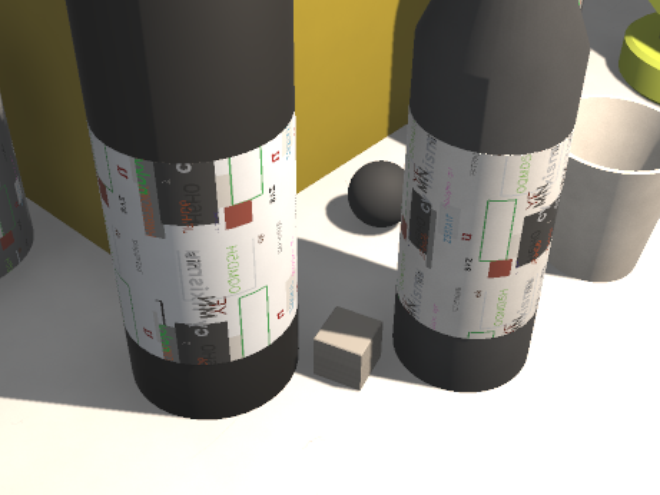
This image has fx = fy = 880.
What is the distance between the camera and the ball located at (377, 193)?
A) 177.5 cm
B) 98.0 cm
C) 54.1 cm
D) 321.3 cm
C) 54.1 cm
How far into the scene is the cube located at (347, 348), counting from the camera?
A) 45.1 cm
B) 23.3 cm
A) 45.1 cm
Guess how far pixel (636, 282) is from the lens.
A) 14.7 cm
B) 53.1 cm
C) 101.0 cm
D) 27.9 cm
B) 53.1 cm
